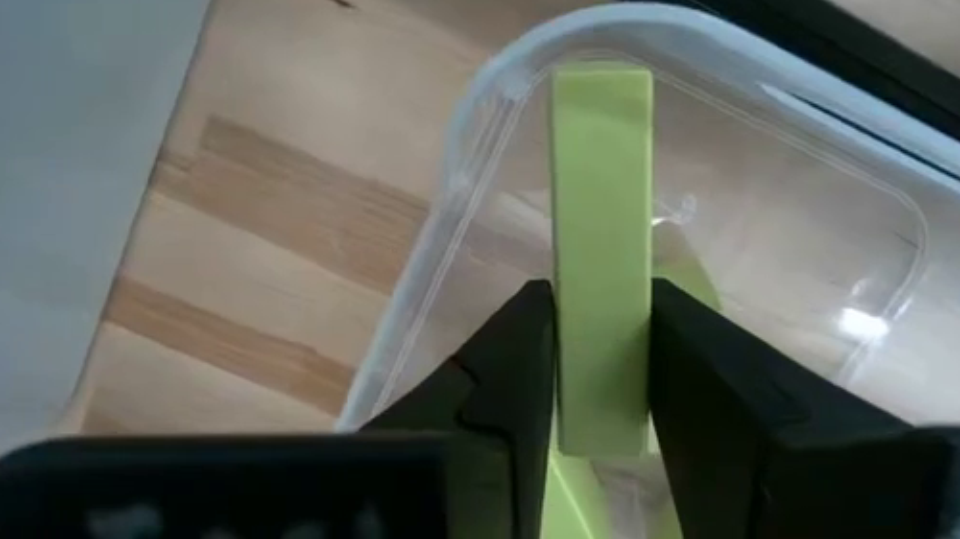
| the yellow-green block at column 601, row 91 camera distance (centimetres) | 8.3 |
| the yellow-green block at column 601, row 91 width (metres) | 0.013 |
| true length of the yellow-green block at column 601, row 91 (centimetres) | 5.9 |
